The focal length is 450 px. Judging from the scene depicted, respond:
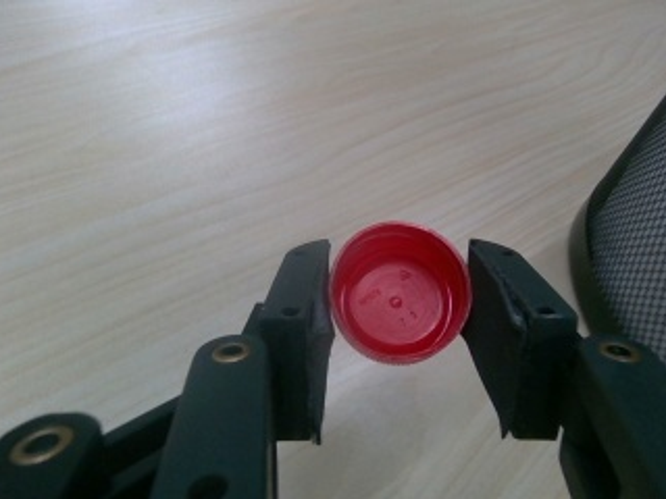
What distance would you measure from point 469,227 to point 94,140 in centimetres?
18.3

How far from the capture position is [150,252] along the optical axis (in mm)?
184

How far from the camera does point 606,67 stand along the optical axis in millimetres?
350

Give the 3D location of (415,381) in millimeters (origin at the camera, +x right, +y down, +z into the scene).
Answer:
(31, 50, 169)

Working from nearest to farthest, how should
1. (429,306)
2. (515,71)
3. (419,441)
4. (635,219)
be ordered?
(429,306)
(419,441)
(635,219)
(515,71)

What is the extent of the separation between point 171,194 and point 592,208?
0.649 feet

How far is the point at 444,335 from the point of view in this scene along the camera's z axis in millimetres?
92

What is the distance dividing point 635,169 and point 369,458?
162 mm

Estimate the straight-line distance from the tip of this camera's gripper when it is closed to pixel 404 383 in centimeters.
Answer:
7.0

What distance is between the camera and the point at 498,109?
28.7cm

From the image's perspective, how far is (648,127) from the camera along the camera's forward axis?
0.615ft

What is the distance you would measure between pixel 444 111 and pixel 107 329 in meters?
0.218

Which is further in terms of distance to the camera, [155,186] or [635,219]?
[155,186]

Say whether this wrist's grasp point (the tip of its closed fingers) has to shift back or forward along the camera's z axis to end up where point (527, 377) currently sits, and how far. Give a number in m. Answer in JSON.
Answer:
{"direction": "back", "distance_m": 0.039}

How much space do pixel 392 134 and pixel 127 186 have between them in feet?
0.455

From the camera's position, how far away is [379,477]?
0.483ft

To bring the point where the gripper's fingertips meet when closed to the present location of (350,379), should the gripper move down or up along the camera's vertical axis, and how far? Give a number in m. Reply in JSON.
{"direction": "down", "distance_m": 0.040}

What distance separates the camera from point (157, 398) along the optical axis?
152 millimetres

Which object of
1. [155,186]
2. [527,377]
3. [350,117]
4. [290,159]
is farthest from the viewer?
[350,117]

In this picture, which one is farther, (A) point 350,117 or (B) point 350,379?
(A) point 350,117

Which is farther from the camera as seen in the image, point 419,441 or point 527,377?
point 419,441

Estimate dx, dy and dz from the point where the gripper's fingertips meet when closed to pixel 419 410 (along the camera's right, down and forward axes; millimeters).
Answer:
(16, 51, 50)

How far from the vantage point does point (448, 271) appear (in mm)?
98

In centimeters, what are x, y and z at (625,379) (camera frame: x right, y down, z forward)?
(4.1, 1.8, 6.0)

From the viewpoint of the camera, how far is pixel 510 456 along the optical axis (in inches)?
6.20

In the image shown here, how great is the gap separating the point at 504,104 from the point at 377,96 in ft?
0.287

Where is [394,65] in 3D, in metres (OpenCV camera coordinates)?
(0.041, -0.122, 0.297)
